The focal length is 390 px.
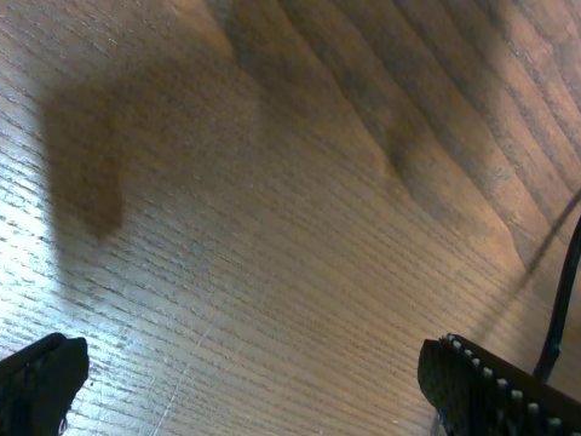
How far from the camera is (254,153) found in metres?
0.122

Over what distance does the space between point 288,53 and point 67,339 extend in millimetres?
96

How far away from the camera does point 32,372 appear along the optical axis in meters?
0.071

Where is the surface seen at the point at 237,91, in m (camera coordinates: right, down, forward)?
(-0.016, -0.037, 0.114)

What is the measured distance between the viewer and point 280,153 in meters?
0.124

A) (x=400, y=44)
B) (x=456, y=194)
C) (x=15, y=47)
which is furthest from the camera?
(x=456, y=194)

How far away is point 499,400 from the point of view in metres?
0.074

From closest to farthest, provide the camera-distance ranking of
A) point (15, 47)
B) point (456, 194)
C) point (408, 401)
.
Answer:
1. point (15, 47)
2. point (456, 194)
3. point (408, 401)

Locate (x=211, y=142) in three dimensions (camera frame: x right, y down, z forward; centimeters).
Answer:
(-2.4, -2.3, 11.6)

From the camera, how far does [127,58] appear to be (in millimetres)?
102

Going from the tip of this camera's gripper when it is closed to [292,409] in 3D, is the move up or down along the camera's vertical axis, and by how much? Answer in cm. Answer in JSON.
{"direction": "down", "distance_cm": 4.5}

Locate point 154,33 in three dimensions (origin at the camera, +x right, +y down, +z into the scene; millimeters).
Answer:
(-37, -49, 102)

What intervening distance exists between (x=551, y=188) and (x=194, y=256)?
0.144 metres

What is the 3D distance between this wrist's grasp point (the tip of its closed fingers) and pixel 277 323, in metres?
0.051

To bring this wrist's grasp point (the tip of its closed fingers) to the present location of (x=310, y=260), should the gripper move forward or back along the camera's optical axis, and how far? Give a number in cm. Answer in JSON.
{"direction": "forward", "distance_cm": 4.6}

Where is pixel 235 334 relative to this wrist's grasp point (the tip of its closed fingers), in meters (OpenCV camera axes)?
(-0.011, 0.008, 0.046)

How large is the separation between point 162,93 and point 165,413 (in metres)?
0.114

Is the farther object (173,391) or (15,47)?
(173,391)

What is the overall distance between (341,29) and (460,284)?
0.111 metres

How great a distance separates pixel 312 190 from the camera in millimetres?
132

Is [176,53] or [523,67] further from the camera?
[523,67]

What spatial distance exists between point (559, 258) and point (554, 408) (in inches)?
5.39

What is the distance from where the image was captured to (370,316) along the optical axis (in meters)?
0.158

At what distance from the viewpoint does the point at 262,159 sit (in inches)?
4.84

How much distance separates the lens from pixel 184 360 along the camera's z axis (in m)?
0.138

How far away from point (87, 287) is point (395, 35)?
12.4cm

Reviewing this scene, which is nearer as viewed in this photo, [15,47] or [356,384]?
[15,47]
